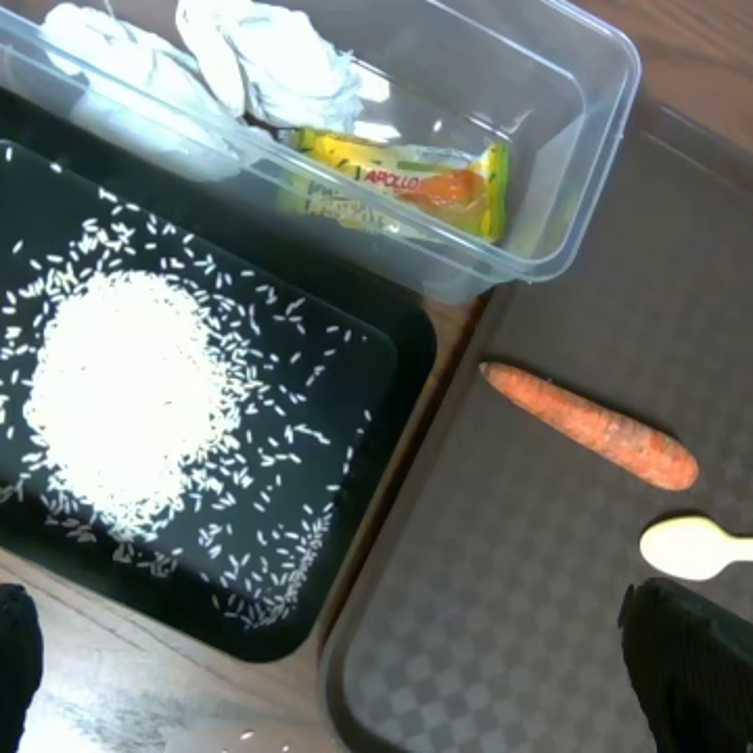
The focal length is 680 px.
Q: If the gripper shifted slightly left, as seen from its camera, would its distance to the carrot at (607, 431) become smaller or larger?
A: Larger
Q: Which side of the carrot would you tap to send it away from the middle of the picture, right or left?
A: Left
